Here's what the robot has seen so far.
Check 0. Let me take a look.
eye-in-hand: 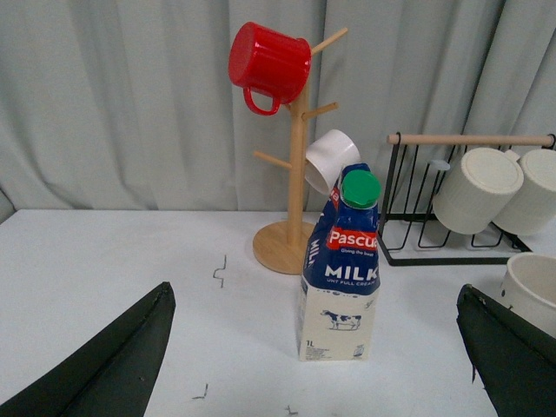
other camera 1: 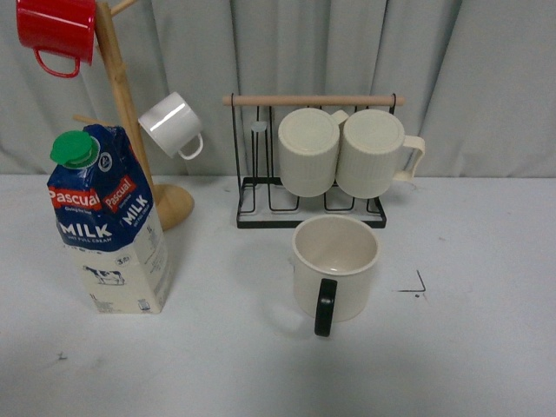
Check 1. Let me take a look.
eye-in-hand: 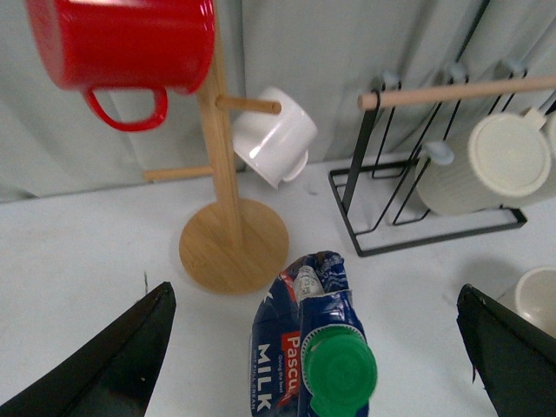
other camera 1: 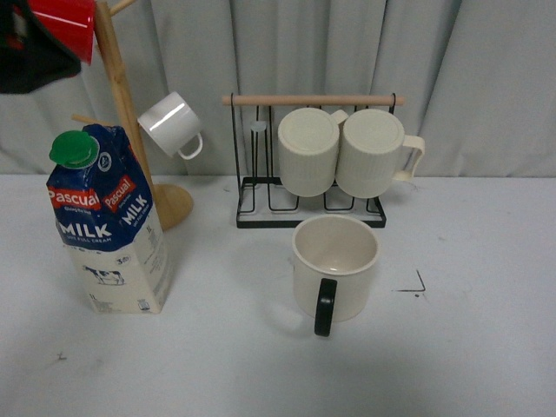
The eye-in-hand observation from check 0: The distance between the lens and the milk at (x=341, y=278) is 11.7 inches.
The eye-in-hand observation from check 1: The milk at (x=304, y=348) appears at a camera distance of 5.9 inches.
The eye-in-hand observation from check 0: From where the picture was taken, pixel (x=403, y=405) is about 13.2 inches away.
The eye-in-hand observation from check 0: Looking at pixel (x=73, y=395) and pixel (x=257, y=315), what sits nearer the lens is pixel (x=73, y=395).
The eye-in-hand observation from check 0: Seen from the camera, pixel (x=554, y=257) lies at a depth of 15.6 inches.
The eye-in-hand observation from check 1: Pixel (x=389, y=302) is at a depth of 14.9 inches.
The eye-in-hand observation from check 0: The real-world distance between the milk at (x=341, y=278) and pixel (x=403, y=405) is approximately 6.0 inches.
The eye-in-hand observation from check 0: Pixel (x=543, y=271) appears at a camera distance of 16.0 inches.
